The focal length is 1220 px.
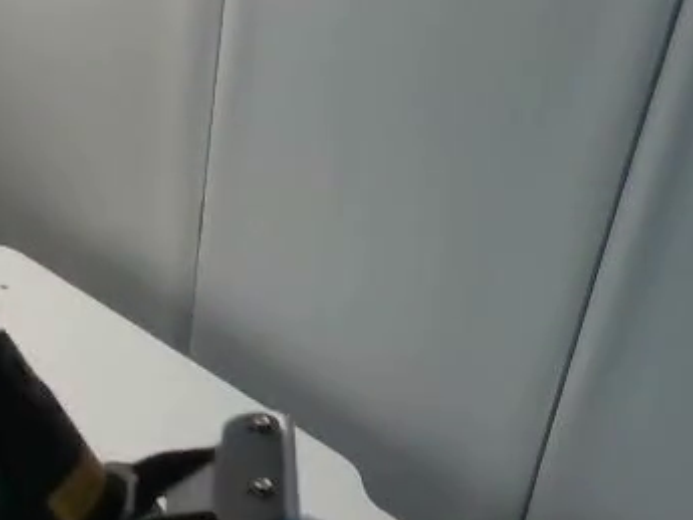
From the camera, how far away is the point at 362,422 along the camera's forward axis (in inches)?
43.40

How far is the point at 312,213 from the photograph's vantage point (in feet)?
3.49

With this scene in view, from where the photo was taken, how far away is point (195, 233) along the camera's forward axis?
3.867ft

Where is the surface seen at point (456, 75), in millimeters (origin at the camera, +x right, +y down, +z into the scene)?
(82, -138, 915)

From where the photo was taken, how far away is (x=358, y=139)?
3.287ft

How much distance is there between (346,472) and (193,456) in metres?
0.57

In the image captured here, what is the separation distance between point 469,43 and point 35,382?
22.07 inches

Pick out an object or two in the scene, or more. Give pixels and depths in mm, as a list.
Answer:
- grey partition wall (505, 135): 903 mm

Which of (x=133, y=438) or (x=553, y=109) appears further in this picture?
(x=133, y=438)

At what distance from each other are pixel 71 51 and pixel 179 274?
24.5cm

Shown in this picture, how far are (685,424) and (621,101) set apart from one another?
0.780ft

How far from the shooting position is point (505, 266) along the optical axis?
0.94m

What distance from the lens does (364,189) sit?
1014mm

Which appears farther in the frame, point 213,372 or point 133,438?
point 213,372

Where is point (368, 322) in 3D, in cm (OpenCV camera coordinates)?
(1.9, 5.4, 106.1)

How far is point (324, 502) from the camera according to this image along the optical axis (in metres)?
1.00

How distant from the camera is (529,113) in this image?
0.88m
